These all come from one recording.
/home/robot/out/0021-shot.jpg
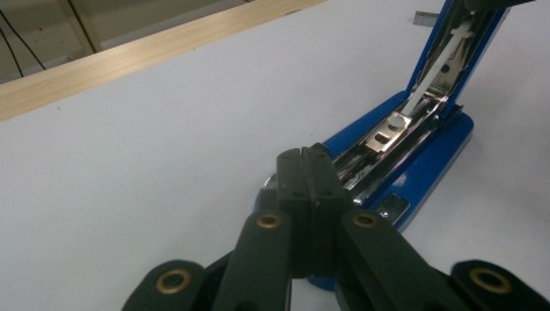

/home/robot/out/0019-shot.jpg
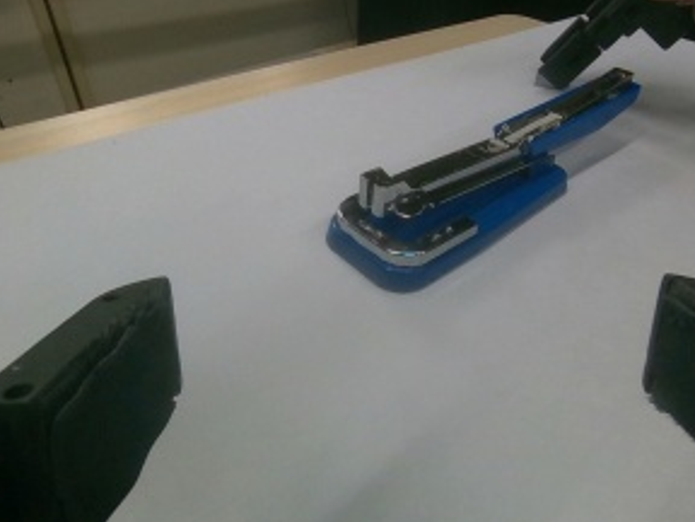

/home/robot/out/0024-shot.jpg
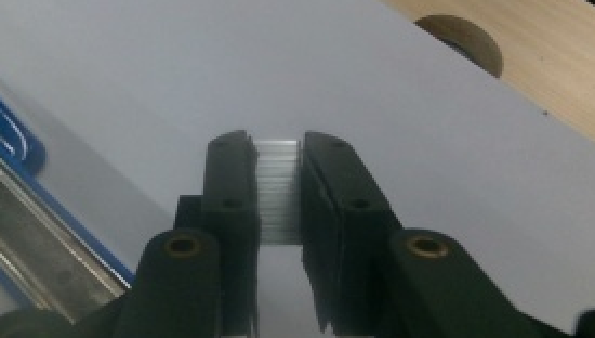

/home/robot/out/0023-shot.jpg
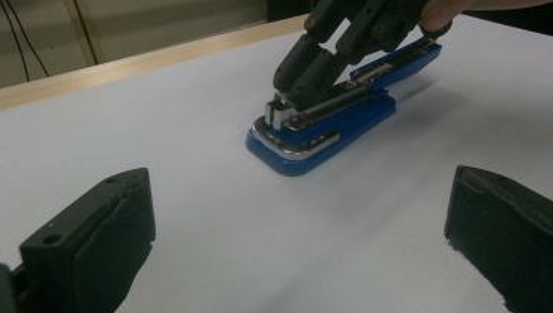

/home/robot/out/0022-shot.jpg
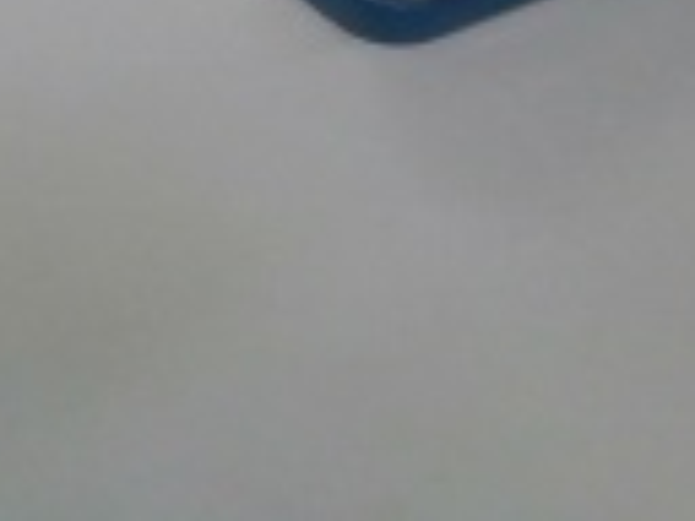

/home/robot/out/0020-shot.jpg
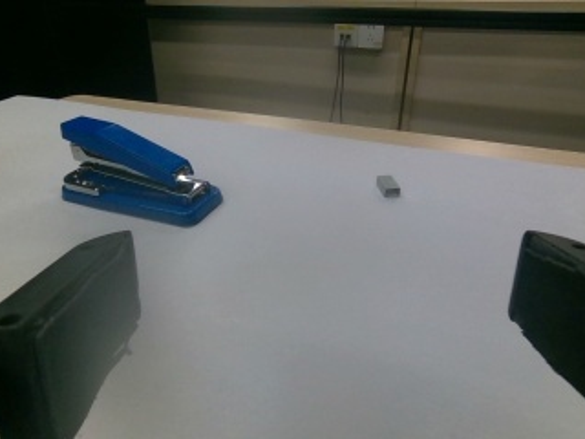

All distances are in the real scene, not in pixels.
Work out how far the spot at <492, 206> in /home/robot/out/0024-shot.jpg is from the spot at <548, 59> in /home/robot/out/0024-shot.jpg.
10.9 cm.
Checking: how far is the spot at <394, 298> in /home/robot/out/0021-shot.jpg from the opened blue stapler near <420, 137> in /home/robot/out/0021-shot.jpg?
11.2 cm.
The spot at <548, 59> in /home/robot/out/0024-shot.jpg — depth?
25.2 cm.
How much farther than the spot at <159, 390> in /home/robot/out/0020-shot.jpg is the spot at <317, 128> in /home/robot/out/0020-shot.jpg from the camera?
34.4 cm.
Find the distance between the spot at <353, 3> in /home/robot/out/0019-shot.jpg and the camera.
166.6 cm.
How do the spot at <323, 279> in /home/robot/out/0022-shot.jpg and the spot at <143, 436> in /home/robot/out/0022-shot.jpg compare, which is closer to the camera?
The spot at <143, 436> in /home/robot/out/0022-shot.jpg.
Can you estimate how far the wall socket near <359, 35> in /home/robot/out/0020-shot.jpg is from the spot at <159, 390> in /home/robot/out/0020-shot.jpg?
141.4 cm.
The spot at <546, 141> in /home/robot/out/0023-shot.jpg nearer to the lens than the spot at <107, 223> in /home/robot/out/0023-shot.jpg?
No.
